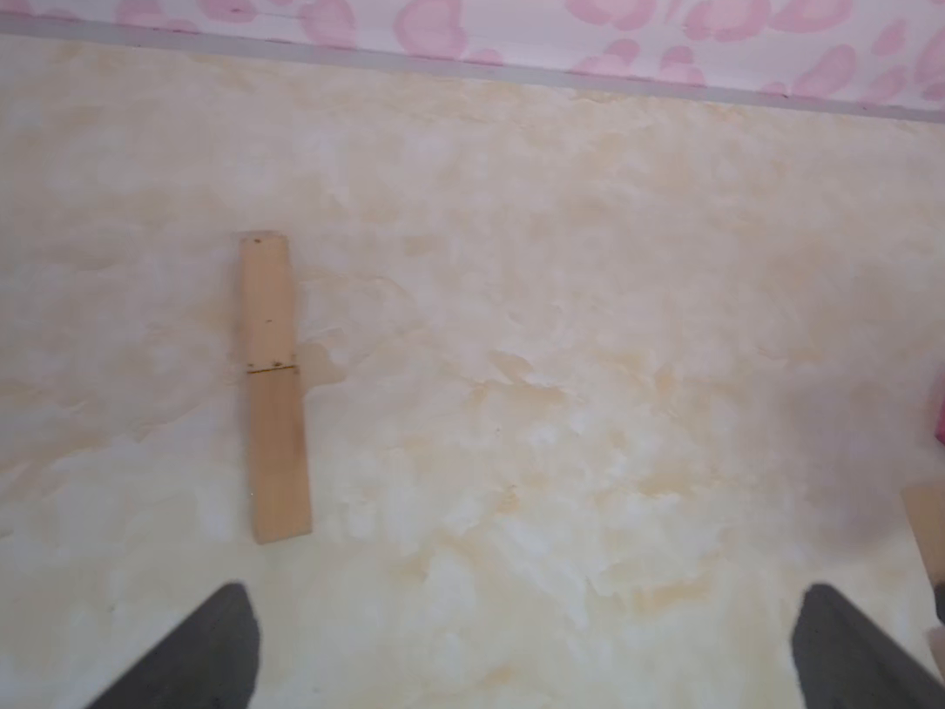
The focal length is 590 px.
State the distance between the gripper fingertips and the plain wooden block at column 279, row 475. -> 217 millimeters
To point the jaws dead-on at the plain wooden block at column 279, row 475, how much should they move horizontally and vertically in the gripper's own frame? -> 116 millimeters to the left, then 112 millimeters down
